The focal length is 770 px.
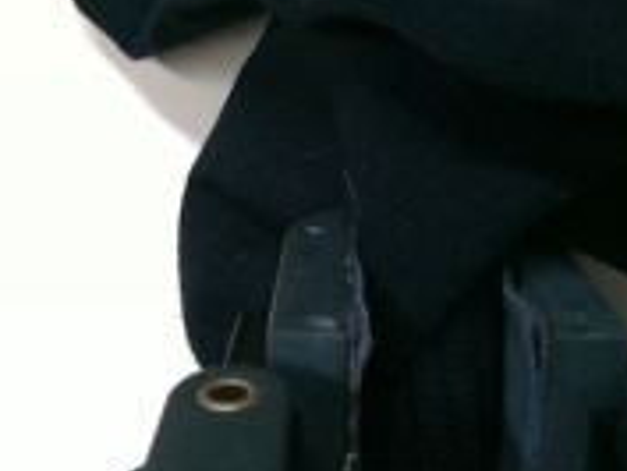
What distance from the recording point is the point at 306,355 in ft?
0.246

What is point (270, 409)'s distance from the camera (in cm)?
6.9

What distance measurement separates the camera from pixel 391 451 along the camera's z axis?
8.3 centimetres

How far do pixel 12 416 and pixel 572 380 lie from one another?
12.9cm

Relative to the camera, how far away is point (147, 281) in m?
0.166

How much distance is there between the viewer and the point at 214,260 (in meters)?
0.133

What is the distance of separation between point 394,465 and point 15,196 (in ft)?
0.420

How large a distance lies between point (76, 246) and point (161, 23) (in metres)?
0.052

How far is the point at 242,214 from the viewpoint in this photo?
13.1cm

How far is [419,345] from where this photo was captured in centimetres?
8.3

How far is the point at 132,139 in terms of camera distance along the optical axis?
177 millimetres

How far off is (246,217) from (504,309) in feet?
0.185

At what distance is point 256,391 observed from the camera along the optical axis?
0.071m

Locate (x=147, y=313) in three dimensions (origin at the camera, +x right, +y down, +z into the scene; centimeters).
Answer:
(-3.5, 1.6, 16.4)

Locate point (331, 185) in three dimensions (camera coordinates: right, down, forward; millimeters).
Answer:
(3, -7, 114)

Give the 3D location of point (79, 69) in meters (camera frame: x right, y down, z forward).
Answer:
(-0.056, -0.040, 0.186)

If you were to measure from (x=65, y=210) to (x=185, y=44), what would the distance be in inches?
1.85
